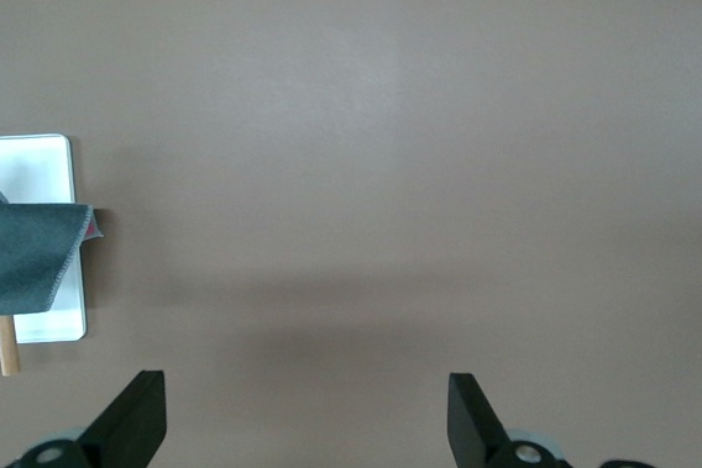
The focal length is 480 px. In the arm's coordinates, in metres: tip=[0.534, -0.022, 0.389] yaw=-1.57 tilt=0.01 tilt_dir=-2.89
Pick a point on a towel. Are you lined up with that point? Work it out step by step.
Towel: pixel (8, 253)
Spot straight below the gripper: (330, 221)
Error right in the picture ≈ -0.303 m
Error up in the picture ≈ -0.008 m
Picture right, in the arm's axes = (cos(yaw), sin(yaw)) = (cos(-1.57), sin(-1.57)) = (0.001, -1.000)
Picture up, in the arm's axes = (-sin(yaw), cos(yaw)) = (1.000, 0.001)
Move = error right * picture right + error up * picture up = -0.303 * (0.001, -1.000) + (-0.008) * (1.000, 0.001) = (-0.008, 0.303) m
Goal = tip + move = (0.534, -0.022) + (-0.008, 0.303) = (0.526, 0.281) m
Length of the move = sqrt((-0.008)^2 + 0.303^2) = 0.303 m
Lined up (within 0.02 m)? 0.303 >= 0.02, so no
